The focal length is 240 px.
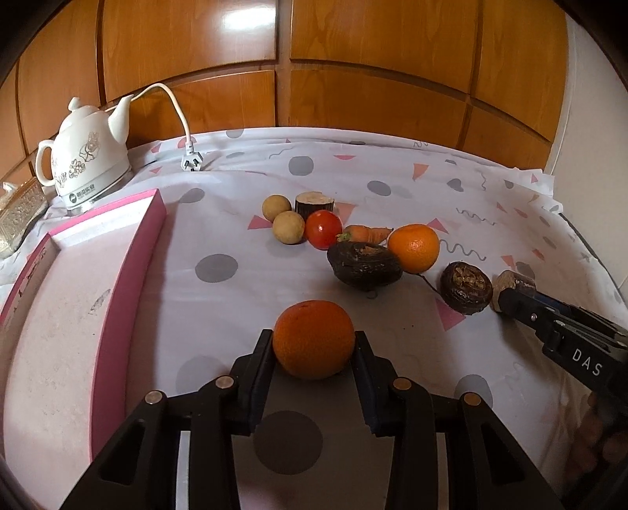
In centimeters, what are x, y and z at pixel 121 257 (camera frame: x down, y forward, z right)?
(-1.3, 16.2, -16.5)

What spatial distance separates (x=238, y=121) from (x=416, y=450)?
0.47 meters

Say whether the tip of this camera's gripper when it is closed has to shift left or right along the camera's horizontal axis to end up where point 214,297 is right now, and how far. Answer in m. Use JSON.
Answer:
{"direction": "left", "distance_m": 0.060}

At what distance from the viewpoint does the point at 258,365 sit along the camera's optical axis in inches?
3.47

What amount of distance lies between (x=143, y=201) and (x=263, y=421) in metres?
0.22

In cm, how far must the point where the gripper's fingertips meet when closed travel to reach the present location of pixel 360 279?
4.2

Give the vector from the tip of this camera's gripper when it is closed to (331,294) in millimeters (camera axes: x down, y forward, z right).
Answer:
(-22, 22, 12)

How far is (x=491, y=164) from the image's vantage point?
1.333ft

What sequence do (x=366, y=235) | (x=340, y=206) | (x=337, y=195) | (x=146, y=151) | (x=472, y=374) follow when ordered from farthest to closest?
(x=146, y=151)
(x=337, y=195)
(x=340, y=206)
(x=366, y=235)
(x=472, y=374)

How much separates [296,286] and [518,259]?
25.4 centimetres

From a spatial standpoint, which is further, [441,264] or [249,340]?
[441,264]

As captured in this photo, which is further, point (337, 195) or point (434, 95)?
point (434, 95)

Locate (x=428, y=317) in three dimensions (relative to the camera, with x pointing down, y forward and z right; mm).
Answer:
(29, 144, 77)

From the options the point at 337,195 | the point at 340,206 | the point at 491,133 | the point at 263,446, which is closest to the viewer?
the point at 263,446

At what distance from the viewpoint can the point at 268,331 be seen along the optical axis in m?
0.11

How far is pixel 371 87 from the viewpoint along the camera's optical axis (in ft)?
1.07

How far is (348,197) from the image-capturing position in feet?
0.83

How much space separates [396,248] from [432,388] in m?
0.10

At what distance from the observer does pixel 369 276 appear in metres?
0.14

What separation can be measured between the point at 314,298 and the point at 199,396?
0.09m

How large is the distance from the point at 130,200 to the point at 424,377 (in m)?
0.29

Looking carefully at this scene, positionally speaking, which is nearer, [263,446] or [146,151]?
[263,446]

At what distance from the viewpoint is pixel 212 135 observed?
0.33 meters

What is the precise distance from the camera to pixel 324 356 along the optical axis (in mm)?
95

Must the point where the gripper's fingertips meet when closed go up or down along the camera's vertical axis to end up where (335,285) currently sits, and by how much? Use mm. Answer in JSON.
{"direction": "up", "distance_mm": 27}

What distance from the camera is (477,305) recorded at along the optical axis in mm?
135

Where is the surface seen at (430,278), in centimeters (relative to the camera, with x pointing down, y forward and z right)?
(0.4, 17.0, 9.1)
